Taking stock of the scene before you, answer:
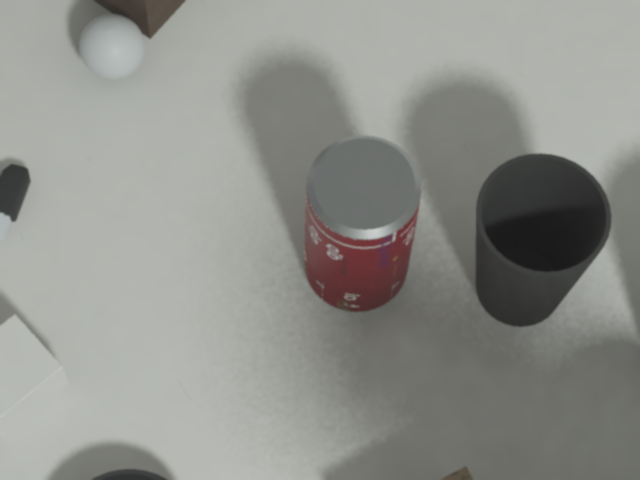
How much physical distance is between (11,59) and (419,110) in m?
0.275

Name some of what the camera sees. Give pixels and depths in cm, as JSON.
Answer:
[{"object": "can", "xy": [360, 222], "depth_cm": 94.4}]

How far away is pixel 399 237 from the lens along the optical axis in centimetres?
95.9

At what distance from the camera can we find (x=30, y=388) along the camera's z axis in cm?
99.6

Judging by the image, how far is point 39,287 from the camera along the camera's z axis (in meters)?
1.055

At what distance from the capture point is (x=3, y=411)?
0.989 meters

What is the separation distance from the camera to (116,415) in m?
1.022

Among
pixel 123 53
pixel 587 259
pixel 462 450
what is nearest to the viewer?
pixel 587 259

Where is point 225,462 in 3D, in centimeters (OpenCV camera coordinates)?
(-5.7, 13.5, 101.2)

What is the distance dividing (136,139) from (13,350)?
6.86 inches

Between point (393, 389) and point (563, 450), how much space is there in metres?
0.110

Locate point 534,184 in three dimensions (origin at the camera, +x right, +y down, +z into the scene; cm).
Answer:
(12.8, -3.3, 100.0)

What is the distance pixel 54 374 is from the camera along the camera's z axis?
1001mm

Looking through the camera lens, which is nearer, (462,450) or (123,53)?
(462,450)

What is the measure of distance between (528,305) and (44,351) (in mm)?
292

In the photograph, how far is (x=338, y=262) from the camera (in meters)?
0.982

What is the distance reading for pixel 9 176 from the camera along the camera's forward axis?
3.518 ft

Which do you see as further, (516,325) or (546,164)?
(516,325)
